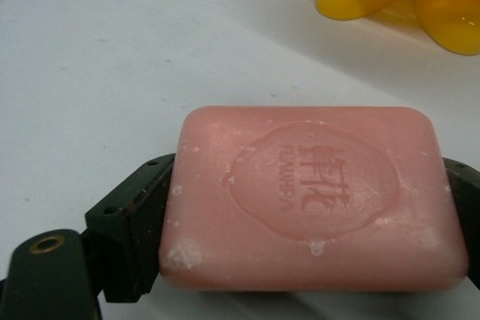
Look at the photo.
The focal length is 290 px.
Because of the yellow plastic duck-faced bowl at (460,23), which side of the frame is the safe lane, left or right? Left.
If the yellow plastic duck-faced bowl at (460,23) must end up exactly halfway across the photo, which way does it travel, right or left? Left.
